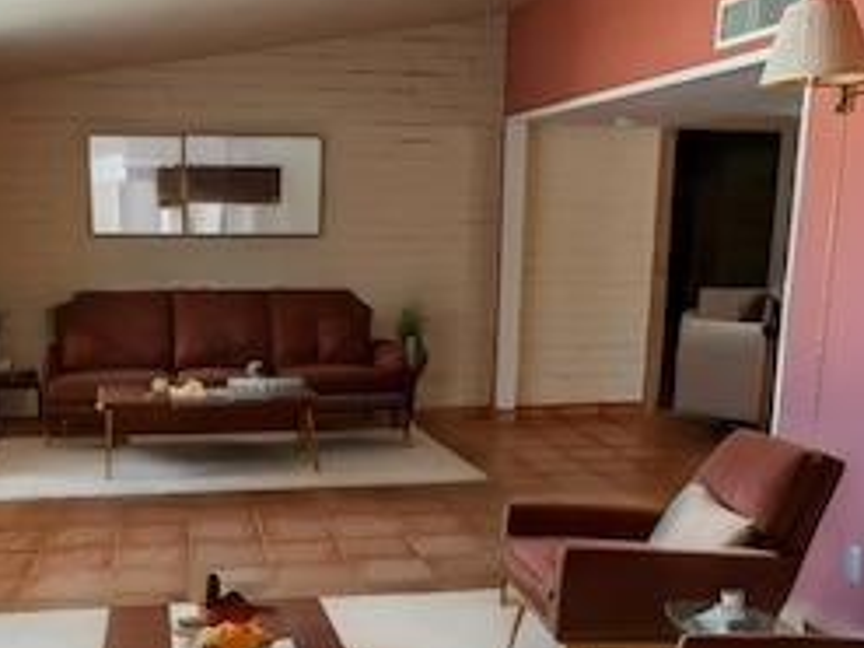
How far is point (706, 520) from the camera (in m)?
3.30
